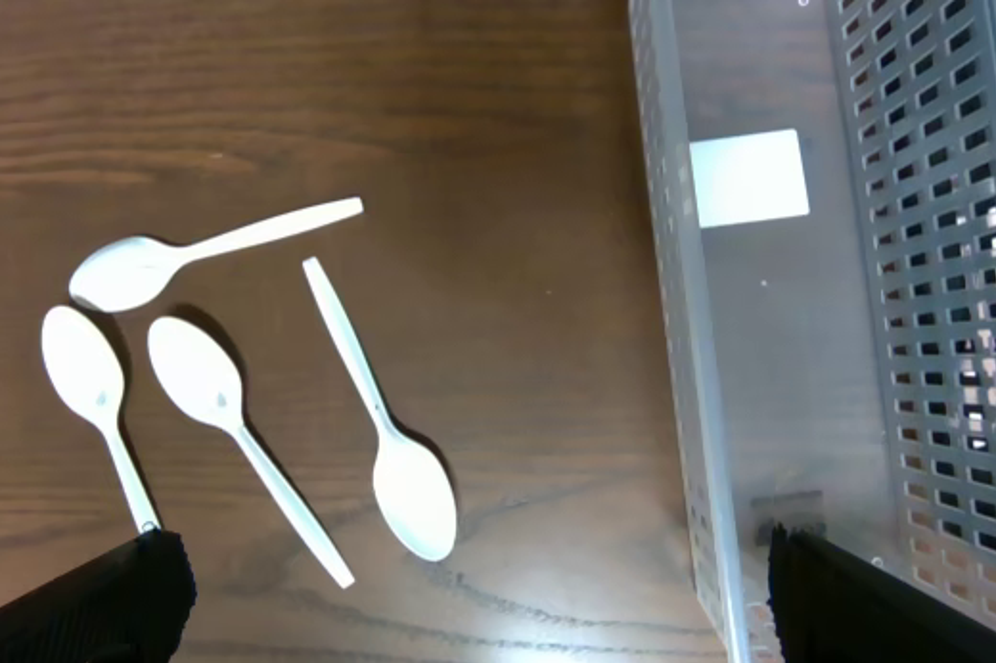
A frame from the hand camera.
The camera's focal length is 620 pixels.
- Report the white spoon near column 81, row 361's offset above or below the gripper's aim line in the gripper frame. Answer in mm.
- 80 mm down
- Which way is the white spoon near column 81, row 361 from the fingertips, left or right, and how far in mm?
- 208 mm left
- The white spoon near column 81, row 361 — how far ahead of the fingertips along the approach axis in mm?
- 221 mm
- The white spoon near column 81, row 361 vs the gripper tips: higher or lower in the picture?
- higher
